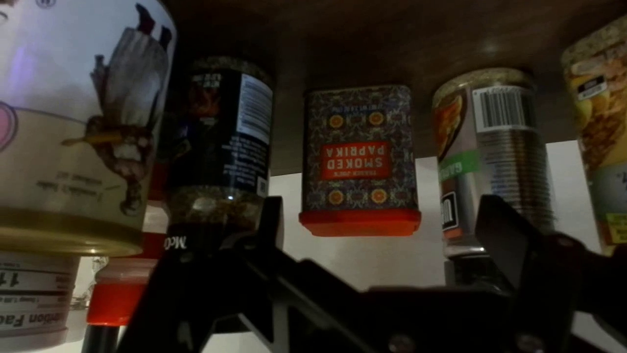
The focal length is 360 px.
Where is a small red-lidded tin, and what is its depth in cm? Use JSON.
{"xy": [360, 196], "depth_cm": 18.9}
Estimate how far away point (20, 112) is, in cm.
10.7
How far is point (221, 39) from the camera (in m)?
0.17
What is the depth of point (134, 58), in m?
0.13
